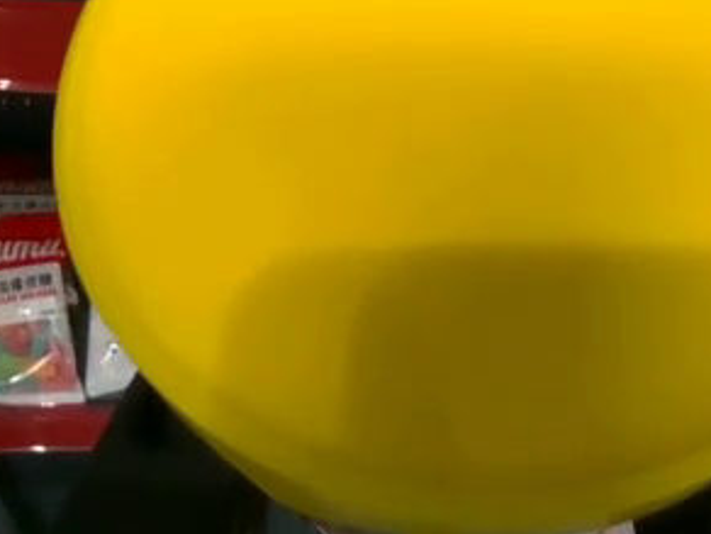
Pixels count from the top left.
is the point at x=66, y=440 behind the point at x=18, y=130 depth-wise
Reply YES or NO. -> NO
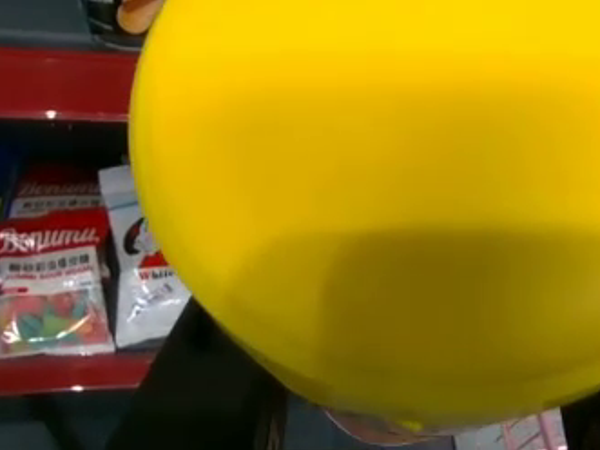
is the point at x=57, y=401 behind the point at x=24, y=276 depth-wise
Reply YES or NO. -> YES
